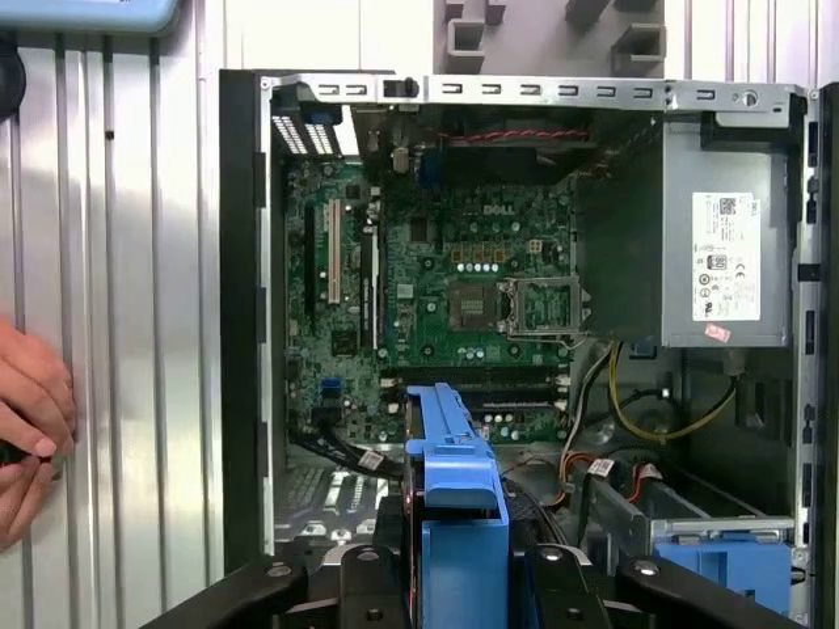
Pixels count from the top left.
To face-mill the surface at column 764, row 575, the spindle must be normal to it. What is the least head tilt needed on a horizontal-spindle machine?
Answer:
87 deg
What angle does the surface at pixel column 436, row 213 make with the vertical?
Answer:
90 deg
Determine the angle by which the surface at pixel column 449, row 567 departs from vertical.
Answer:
85 deg
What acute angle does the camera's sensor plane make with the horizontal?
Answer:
3 deg
